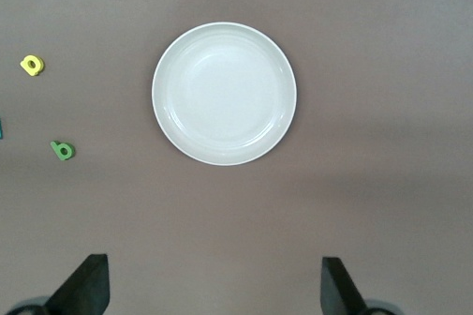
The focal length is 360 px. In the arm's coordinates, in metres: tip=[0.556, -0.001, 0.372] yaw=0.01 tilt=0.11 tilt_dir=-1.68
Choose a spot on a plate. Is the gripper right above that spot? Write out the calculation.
Plate: at (224, 83)
Spot straight below the gripper: (235, 116)
Offset right in the picture ≈ -0.015 m
Offset up in the picture ≈ 0.047 m
Picture right, in the arm's axes = (cos(yaw), sin(yaw)) = (cos(0.01), sin(0.01)) = (1.000, 0.010)
Picture up, in the arm's axes = (-sin(yaw), cos(yaw)) = (-0.010, 1.000)
Move = offset right · picture right + offset up · picture up = -0.015 · (1.000, 0.010) + 0.047 · (-0.010, 1.000) = (-0.015, 0.047) m
Goal = tip + move = (0.556, -0.001) + (-0.015, 0.047) = (0.541, 0.046) m
Distance to move = √((-0.015)² + 0.047²) = 0.049 m
Lined up (within 0.02 m)? 0.049 ≥ 0.02, so no
